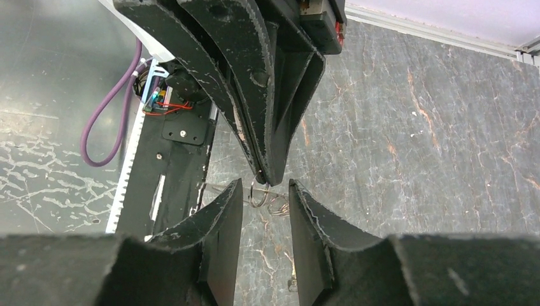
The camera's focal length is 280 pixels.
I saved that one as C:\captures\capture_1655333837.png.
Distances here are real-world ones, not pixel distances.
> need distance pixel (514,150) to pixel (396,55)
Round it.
32 cm
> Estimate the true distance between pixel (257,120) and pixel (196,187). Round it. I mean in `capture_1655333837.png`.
35 cm
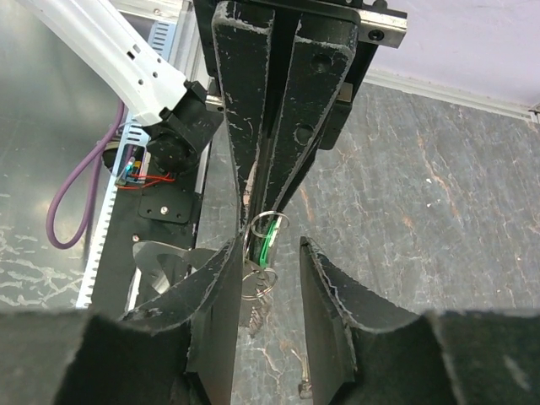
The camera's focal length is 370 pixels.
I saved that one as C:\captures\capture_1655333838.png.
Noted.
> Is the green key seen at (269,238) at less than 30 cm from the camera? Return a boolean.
True
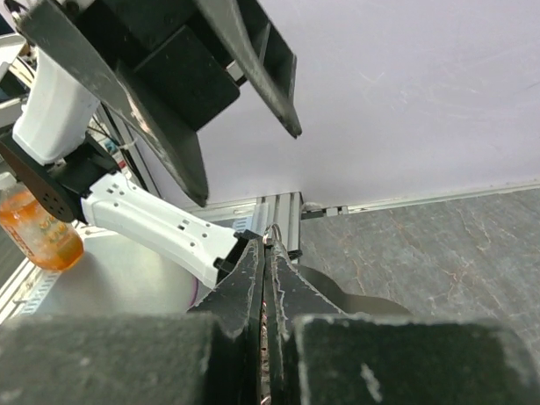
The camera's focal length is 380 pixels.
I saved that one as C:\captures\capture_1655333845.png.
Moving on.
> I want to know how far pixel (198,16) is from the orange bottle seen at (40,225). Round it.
61 cm
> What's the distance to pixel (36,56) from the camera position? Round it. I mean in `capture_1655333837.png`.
45 cm
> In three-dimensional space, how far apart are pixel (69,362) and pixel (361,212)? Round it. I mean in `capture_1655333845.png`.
67 cm
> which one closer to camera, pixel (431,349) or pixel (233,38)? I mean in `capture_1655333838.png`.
Pixel (431,349)
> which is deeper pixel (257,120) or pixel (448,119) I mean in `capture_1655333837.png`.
Pixel (448,119)
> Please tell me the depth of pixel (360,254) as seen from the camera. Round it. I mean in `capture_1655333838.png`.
56 cm
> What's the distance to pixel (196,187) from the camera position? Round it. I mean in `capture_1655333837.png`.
45 cm
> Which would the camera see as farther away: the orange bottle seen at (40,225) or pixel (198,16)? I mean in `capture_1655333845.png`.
The orange bottle seen at (40,225)
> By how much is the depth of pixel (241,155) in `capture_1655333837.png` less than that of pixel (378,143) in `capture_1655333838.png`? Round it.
17 cm
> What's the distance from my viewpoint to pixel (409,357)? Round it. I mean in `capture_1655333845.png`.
3 cm
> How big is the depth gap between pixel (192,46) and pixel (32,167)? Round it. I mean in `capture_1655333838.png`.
13 cm
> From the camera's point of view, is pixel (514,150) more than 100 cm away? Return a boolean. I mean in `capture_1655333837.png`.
False
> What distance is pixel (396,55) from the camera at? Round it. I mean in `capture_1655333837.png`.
57 cm
